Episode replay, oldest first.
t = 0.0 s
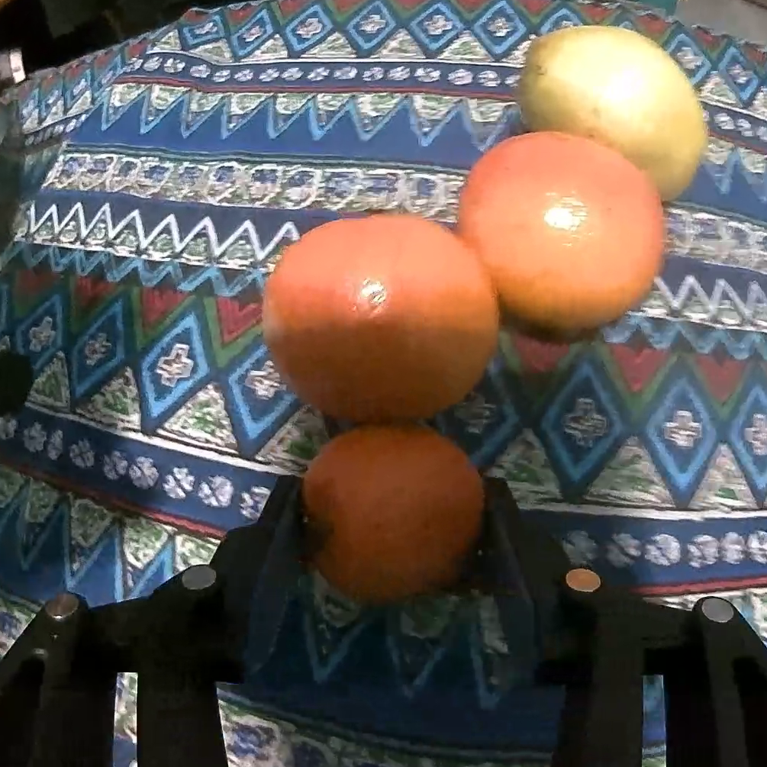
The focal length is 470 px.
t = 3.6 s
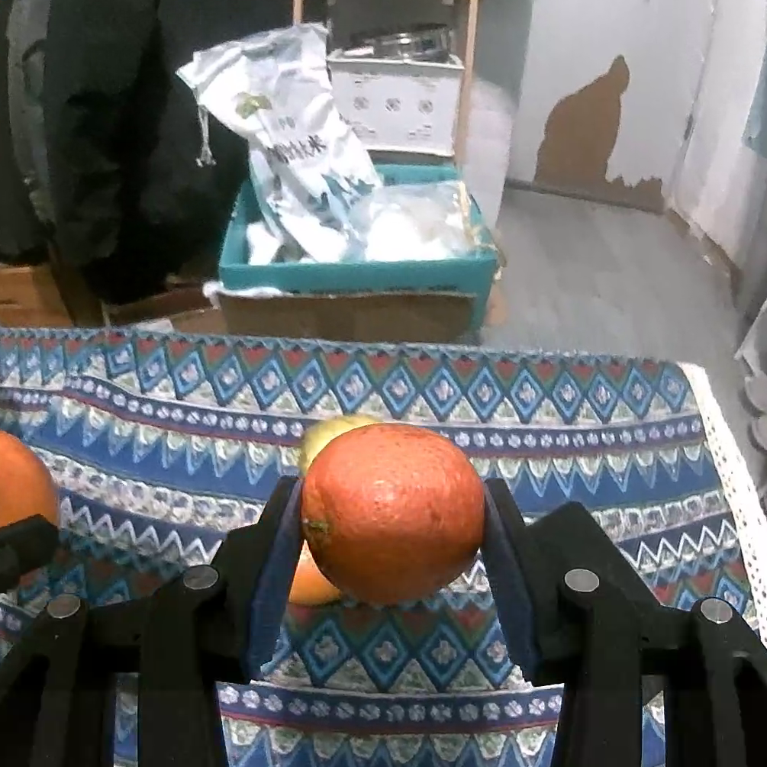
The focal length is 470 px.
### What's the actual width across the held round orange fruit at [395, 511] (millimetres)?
around 42mm

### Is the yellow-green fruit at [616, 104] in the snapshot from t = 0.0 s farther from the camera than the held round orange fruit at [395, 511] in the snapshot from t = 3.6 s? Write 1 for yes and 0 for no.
1

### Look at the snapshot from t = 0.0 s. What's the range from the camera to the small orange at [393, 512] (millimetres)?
around 97mm

